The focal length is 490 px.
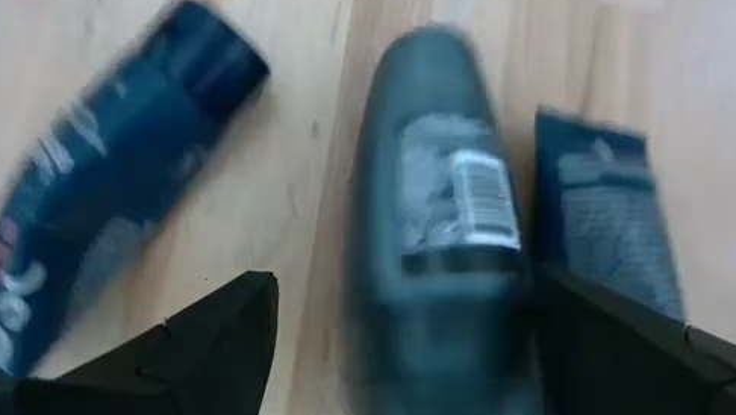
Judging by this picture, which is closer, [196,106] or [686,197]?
[196,106]

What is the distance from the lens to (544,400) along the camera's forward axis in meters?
0.103

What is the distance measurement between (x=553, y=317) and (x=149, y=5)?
0.129m

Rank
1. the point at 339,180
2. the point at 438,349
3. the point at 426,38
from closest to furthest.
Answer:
the point at 438,349, the point at 426,38, the point at 339,180

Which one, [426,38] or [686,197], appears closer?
[426,38]

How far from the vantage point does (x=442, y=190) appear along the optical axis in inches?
3.93

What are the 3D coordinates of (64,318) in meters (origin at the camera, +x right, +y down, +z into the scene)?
(-0.068, 0.025, 0.108)

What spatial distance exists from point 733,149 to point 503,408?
0.380ft

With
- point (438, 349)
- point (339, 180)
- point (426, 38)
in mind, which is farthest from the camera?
point (339, 180)

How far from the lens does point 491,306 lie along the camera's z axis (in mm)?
95

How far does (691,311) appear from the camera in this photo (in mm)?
150

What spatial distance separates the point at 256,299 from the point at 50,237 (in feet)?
0.167

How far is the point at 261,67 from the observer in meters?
0.118

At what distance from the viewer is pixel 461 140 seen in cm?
10.5

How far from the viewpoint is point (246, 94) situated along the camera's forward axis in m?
0.119

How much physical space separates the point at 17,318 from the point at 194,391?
2.48 inches

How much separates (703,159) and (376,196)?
0.110 m

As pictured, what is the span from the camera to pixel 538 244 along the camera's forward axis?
12.7 centimetres

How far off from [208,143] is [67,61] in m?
0.052

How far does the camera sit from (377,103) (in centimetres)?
11.6

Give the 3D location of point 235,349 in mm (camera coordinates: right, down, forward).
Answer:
(-21, 23, 79)

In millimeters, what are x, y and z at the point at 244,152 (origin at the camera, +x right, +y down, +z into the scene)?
(-35, -15, 136)

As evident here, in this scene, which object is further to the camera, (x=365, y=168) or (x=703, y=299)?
(x=703, y=299)
